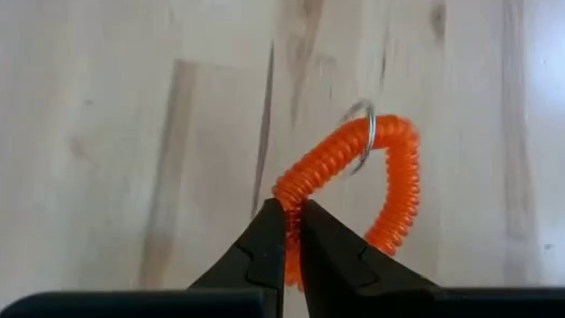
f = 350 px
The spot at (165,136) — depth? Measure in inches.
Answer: 6.3 in.
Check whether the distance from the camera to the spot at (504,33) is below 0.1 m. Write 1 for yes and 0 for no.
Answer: 0
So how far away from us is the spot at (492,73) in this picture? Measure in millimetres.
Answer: 191 mm.
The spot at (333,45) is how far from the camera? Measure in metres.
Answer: 0.179 m.
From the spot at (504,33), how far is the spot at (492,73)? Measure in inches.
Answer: 1.0 in.
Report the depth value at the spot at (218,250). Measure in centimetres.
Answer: 15.6 cm.
